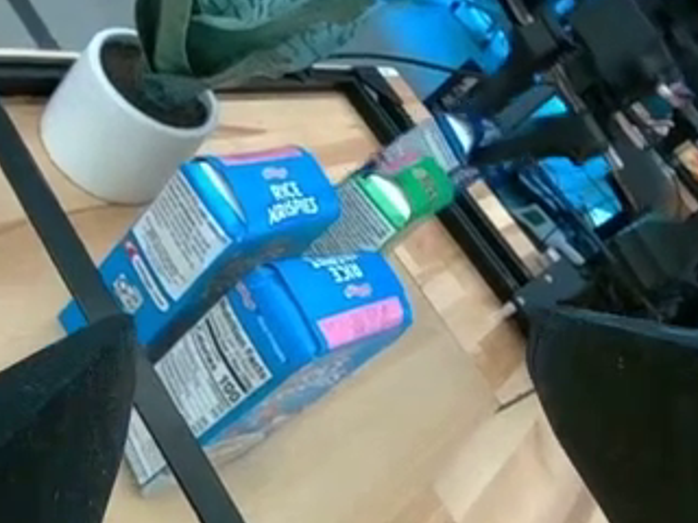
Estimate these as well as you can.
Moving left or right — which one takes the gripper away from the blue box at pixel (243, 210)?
right
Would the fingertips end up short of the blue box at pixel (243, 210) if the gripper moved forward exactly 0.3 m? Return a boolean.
false
